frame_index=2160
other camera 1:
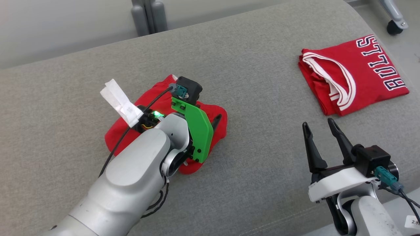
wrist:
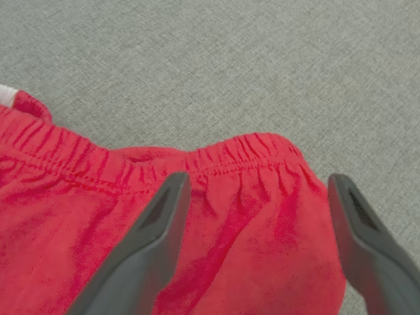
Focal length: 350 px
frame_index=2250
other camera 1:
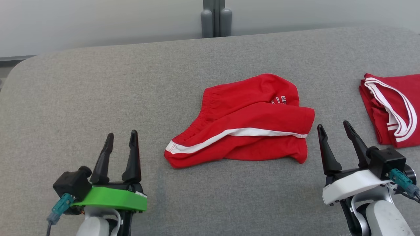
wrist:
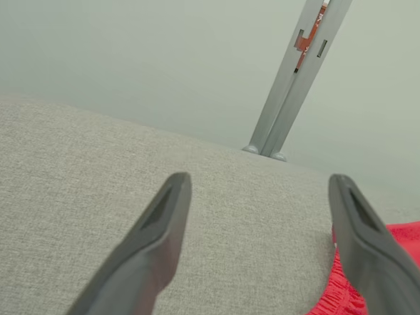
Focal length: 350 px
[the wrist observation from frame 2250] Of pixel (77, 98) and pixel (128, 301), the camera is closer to pixel (128, 301).
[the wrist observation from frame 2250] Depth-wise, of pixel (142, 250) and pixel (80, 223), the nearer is pixel (142, 250).
